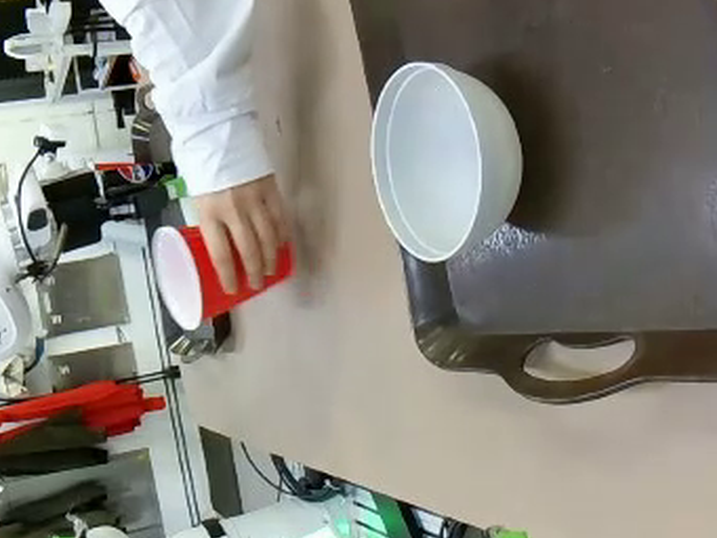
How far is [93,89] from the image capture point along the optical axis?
3664 millimetres

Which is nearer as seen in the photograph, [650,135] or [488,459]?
[650,135]

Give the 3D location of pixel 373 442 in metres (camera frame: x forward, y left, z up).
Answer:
(0.666, -0.014, -0.153)

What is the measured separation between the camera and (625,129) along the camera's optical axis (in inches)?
14.16

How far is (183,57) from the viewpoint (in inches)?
23.49

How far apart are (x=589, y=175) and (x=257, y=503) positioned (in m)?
3.988

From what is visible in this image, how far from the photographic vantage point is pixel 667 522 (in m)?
0.366

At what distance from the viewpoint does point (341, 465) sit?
738mm

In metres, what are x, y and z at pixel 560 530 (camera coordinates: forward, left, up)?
(0.447, -0.129, -0.160)

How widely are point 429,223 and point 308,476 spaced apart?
2.398 feet

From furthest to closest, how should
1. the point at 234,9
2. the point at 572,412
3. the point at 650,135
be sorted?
the point at 234,9 > the point at 572,412 > the point at 650,135

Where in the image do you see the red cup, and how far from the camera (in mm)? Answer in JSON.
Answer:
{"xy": [207, 276], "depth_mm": 672}

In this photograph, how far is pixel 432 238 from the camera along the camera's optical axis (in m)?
0.456

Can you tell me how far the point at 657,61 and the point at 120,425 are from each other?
454.7 cm

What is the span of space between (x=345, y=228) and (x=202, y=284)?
0.140 metres

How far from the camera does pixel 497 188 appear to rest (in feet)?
1.279

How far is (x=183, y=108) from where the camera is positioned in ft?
2.033

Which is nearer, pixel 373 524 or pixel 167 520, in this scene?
pixel 373 524
